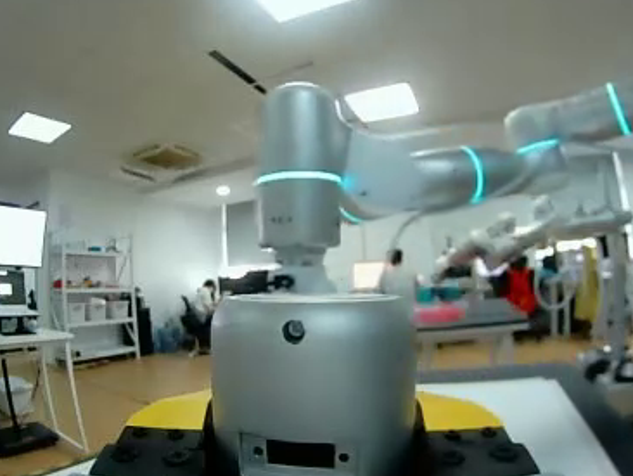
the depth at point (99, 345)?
4.215 metres
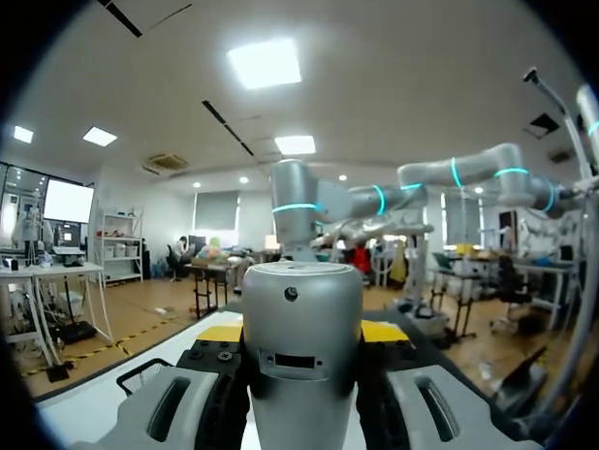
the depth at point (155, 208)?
4.442 metres
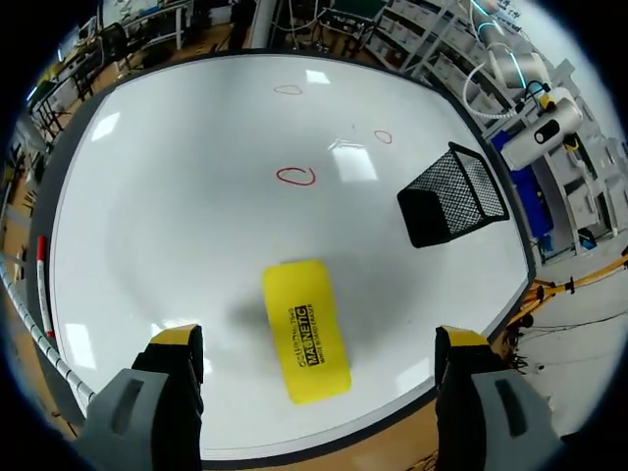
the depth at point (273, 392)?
0.136 metres
